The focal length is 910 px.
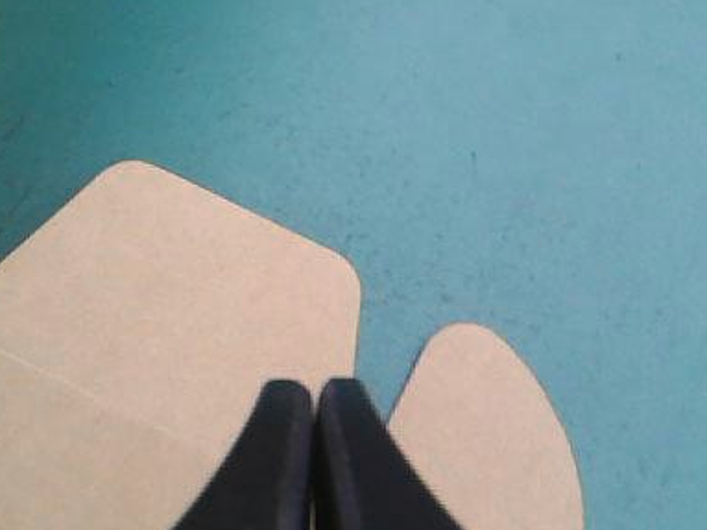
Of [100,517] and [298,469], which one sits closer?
[298,469]

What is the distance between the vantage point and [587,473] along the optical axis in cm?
39.3

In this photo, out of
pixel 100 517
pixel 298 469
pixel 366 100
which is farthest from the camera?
pixel 366 100

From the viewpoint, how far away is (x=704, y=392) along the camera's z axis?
0.407 meters

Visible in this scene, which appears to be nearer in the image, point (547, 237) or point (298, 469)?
point (298, 469)

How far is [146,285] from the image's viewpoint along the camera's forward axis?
0.388m

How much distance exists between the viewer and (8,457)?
36.5 cm

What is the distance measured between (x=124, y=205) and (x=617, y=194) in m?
0.222

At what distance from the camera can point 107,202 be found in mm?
393

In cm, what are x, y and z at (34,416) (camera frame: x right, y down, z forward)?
(-13.0, 6.1, 37.0)

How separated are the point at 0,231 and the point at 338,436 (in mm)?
322

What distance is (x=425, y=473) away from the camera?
1.262ft

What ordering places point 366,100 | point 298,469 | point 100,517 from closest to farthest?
point 298,469
point 100,517
point 366,100

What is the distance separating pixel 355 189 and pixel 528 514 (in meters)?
0.154

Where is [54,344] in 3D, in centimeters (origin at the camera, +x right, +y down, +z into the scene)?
(-12.5, 3.3, 37.7)

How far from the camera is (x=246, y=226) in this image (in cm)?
39.9

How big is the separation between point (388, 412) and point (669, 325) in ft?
0.425

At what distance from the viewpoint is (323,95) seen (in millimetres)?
418

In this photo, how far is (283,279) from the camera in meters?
0.396

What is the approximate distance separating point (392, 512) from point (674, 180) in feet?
1.227

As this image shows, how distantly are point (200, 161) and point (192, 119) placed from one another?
0.021 m

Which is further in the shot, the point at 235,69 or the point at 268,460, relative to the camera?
the point at 235,69

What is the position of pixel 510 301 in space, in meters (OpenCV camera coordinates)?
(0.068, 0.016, 0.406)
